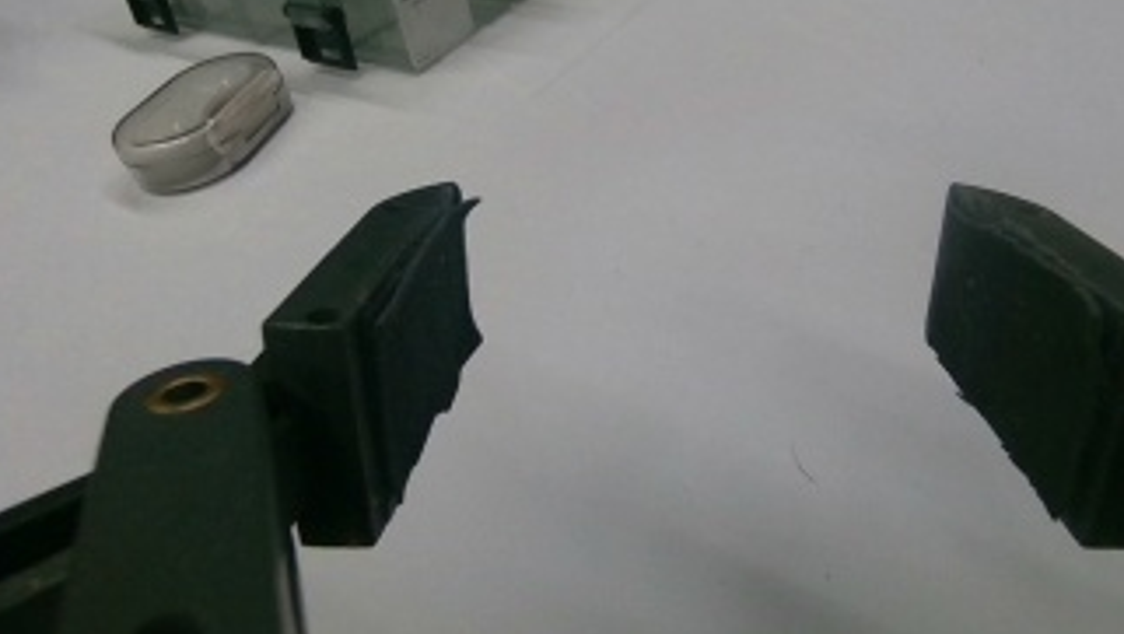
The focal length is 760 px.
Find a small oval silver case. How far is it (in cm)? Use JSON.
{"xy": [194, 131], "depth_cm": 23.8}
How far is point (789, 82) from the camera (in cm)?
25.0
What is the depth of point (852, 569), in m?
0.128
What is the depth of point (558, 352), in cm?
17.2
